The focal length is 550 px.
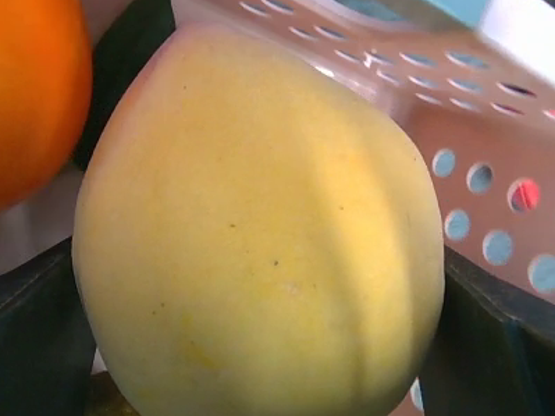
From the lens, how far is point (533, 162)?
13.3cm

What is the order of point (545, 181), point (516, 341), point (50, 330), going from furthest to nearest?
point (545, 181)
point (50, 330)
point (516, 341)

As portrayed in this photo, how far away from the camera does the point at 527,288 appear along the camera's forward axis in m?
0.129

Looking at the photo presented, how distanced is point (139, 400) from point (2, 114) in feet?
0.189

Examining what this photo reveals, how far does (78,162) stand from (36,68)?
0.045 metres

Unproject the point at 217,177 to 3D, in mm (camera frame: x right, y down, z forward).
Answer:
(-10, -5, 89)

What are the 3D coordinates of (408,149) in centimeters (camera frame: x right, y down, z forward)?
(2.5, -1.1, 10.5)

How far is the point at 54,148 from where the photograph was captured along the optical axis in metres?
0.113

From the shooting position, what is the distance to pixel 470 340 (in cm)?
10.1

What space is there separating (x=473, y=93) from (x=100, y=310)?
93mm

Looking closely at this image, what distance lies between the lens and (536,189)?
136 millimetres

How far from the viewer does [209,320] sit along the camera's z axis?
0.282ft

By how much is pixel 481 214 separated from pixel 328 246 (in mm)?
72

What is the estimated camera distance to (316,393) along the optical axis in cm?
8.9

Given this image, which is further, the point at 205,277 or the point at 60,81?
the point at 60,81

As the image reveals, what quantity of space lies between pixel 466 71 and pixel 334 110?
0.033m

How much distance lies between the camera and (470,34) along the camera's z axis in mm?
87

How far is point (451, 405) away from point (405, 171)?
0.161 ft

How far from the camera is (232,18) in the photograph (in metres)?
0.148

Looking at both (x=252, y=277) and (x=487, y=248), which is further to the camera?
(x=487, y=248)

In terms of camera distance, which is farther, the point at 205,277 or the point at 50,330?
the point at 50,330

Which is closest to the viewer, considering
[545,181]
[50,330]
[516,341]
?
[516,341]

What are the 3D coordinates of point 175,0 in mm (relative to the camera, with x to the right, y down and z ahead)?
(-27, -55, 140)
